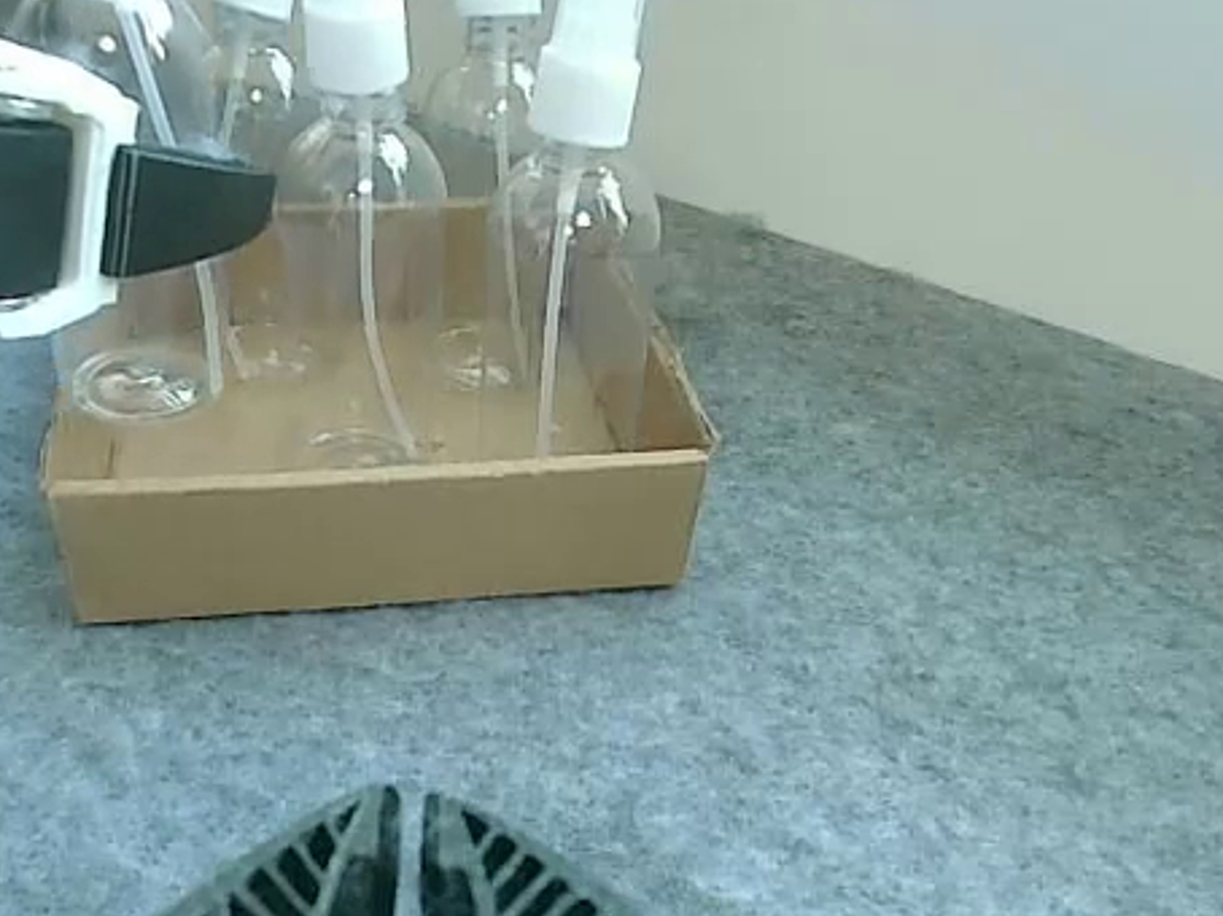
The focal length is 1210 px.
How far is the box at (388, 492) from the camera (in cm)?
27.4
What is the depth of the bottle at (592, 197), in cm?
27.9
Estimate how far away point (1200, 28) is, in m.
0.37
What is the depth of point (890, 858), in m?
0.25
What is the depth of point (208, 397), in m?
0.36
